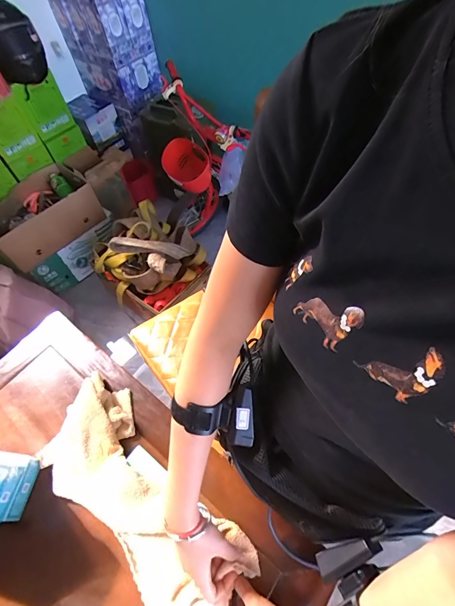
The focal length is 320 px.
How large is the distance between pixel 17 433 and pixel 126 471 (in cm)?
26.7

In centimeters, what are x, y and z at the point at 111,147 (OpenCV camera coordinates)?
(-67.6, -90.5, 185.5)

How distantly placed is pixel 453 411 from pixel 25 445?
0.700 metres

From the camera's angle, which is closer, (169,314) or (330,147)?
(330,147)

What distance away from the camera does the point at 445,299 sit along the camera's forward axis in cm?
16.7

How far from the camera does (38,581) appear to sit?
0.492 m

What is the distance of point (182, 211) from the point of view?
5.213 ft

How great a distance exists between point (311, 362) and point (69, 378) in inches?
23.32

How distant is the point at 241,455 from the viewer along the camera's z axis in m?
0.380

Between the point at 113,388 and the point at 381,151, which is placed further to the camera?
the point at 113,388

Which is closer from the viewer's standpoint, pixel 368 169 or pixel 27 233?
pixel 368 169

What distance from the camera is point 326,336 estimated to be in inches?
8.87

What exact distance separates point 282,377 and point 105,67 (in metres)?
1.859

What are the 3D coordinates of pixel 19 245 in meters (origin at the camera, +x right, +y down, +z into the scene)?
(-0.945, -0.261, 1.452)

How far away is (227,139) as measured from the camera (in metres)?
1.124

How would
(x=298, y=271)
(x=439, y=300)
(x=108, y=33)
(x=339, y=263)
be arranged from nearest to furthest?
1. (x=439, y=300)
2. (x=339, y=263)
3. (x=298, y=271)
4. (x=108, y=33)

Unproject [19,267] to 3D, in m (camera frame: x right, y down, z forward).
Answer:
(-0.993, -0.170, 1.523)

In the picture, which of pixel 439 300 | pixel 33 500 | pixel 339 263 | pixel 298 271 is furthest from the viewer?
pixel 33 500

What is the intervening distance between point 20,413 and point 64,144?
1.498m

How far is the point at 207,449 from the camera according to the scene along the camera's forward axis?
15.19 inches

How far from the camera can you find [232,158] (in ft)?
3.983

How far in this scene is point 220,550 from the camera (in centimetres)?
40.3

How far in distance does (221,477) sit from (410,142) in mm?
542
